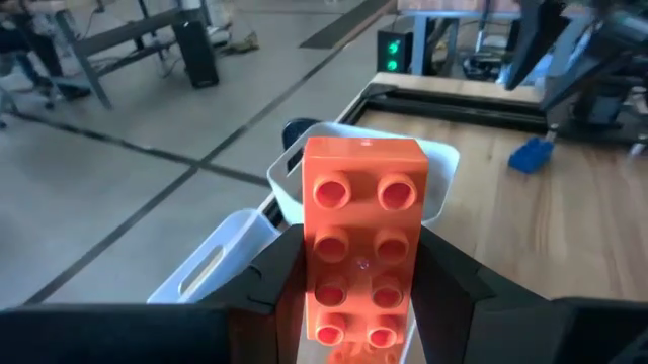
To crop this photo so the blue block at column 528, row 160 is cut out but the orange block at column 366, row 173 stays in, which side should be trimmed: left or right? right
Would the lens need a shorter focus distance for the blue block at column 528, row 160 than for the orange block at column 366, row 173? no
Turn the photo upside down with a half-turn. Is the orange block at column 366, row 173 then to the right or left of the blue block at column 528, row 160? right
